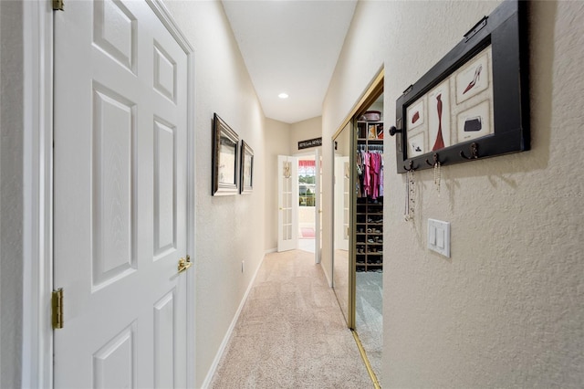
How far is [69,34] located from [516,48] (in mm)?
1082

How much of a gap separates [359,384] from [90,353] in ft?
5.17

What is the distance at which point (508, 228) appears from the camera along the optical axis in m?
0.54

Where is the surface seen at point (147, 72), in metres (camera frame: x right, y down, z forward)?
(-0.58, -0.49, 0.92)

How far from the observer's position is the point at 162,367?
3.39 feet

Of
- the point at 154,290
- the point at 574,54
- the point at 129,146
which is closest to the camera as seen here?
the point at 574,54

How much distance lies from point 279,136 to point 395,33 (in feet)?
13.0

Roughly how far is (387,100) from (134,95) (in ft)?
3.82

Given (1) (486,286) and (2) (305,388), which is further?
(2) (305,388)

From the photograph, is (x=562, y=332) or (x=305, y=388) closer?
(x=562, y=332)

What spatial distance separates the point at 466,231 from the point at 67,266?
1112 mm

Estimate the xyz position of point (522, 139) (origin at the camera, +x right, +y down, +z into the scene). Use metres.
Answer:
(0.48, -0.12, 0.48)

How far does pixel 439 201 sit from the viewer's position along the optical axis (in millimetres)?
798

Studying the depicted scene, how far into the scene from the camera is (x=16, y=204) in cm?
52

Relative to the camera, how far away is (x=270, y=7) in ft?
6.19

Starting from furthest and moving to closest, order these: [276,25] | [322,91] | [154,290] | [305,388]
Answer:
[322,91] → [276,25] → [305,388] → [154,290]

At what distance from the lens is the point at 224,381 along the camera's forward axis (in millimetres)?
1565

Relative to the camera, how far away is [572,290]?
16.3 inches

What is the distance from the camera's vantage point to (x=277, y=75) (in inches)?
118

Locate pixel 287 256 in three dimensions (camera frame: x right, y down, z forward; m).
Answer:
(-0.08, 1.23, 4.57)

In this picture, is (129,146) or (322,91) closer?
(129,146)

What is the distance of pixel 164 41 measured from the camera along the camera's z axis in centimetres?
104

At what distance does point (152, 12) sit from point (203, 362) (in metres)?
1.91
